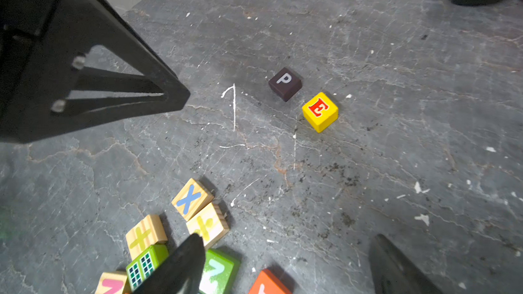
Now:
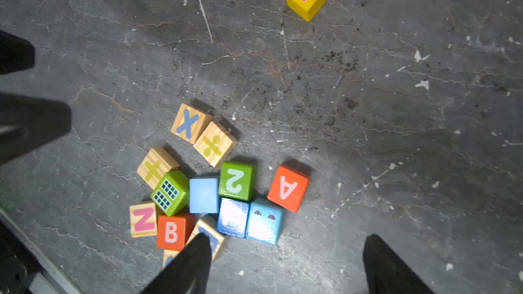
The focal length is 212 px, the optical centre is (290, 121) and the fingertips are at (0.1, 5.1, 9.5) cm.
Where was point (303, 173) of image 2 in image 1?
[285, 287]
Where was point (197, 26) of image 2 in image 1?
[226, 115]
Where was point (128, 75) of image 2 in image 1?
[157, 141]
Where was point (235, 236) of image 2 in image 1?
out of view
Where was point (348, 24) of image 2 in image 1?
[353, 143]
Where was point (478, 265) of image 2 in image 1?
out of view
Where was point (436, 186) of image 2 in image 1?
out of view
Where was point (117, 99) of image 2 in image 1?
[140, 159]
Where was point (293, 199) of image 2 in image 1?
out of view
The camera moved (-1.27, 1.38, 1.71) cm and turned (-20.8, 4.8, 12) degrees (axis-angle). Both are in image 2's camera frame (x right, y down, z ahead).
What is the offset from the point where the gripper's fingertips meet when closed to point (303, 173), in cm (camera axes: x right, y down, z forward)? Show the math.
Same point in image 1: (285, 287)
Lens distortion: small, but non-square pixels can throw off triangulation
Depth by eye ≈ 19.7 cm
Right of the camera ≈ 1.2 cm
Down from the camera ≈ 4.5 cm
From the fingertips = (right, down, depth) − fingertips = (1.2, 4.5, 19.7) − (0.1, 5.1, 9.5) = (1.1, -0.6, 10.2) cm
Is that point where the fingertips would close? no
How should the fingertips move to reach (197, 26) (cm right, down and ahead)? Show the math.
Same point in image 1: (226, 115)
Lens distortion: small, but non-square pixels can throw off triangulation
Depth by eye ≈ 23.1 cm
Right of the camera ≈ -10.0 cm
Down from the camera ≈ -9.7 cm
From the fingertips = (right, down, depth) − fingertips = (-10.0, -9.7, 23.1) − (0.1, 5.1, 9.5) = (-10.1, -14.8, 13.6) cm
Is that point where the fingertips would close? no
